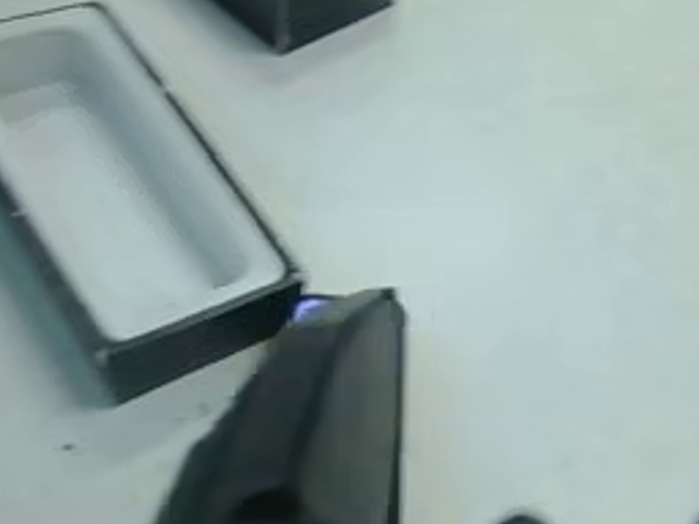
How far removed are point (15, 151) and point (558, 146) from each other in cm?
15.6

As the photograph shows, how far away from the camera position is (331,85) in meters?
0.27

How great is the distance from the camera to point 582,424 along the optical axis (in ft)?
0.68

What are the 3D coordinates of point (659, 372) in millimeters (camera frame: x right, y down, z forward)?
(88, 31, 220)

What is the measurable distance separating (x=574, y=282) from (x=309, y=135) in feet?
0.30

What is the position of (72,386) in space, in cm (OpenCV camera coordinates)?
(-6.2, 2.9, 20.5)

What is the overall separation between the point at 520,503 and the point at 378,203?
99 millimetres

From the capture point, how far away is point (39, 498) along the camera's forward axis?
0.19 m

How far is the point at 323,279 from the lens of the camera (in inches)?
9.01

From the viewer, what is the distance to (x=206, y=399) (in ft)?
0.67

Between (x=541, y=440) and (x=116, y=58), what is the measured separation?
0.15m

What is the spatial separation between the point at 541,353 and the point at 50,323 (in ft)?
0.40

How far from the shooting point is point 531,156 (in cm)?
26.6

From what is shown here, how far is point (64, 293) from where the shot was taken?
7.81 inches

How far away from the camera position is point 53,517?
0.19m

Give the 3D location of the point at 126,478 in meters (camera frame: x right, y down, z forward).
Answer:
(-0.048, 0.048, 0.192)

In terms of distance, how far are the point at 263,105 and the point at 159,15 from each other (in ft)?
0.15

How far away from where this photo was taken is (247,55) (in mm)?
278
